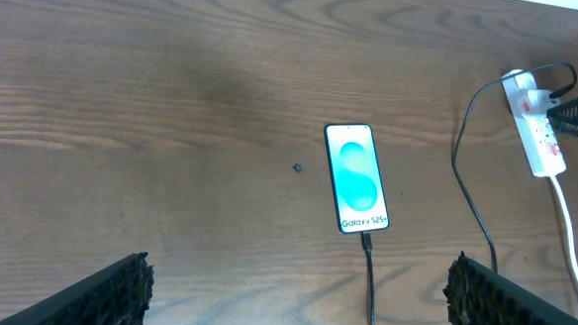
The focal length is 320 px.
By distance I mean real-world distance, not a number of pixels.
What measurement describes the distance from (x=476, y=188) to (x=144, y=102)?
0.523 meters

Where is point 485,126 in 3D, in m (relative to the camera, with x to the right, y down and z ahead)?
(0.356, -0.065, 0.563)

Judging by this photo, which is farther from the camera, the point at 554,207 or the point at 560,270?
the point at 554,207

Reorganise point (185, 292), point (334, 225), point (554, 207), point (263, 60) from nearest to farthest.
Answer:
point (185, 292) → point (334, 225) → point (263, 60) → point (554, 207)

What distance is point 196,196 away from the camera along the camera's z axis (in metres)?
0.410

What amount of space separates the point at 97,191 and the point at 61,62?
0.582 feet

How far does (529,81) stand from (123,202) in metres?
0.711

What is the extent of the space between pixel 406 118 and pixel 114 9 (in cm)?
46.8

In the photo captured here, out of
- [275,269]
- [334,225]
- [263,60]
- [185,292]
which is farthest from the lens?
[263,60]

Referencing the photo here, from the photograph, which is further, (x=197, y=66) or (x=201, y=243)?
(x=197, y=66)

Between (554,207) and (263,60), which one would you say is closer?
(263,60)

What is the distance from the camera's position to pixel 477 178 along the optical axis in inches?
20.64

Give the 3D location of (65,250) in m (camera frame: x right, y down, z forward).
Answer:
(-0.244, 0.096, 0.361)

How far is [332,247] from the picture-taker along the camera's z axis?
0.431 metres

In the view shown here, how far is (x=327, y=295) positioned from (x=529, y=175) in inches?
17.17

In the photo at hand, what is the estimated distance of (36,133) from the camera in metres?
0.387

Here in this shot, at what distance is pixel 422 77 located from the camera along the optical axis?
0.560 meters

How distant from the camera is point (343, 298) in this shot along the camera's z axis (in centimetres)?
41.5

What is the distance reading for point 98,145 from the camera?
400 mm

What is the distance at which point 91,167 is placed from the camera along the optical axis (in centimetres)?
39.1

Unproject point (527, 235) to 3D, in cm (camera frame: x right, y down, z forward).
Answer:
(39.7, 12.1, 51.5)

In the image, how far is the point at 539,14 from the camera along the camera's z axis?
0.708 m

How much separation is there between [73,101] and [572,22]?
40.69 inches
